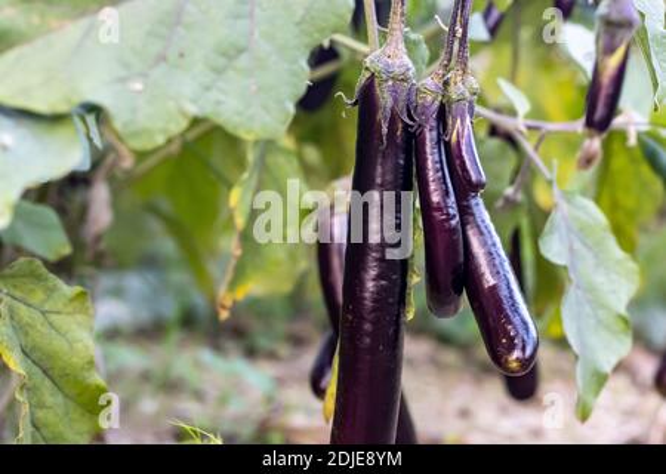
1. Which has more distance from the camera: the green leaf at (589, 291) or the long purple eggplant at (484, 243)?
the green leaf
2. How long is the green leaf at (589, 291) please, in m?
approximately 0.161 metres
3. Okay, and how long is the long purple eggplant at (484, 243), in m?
approximately 0.177 metres
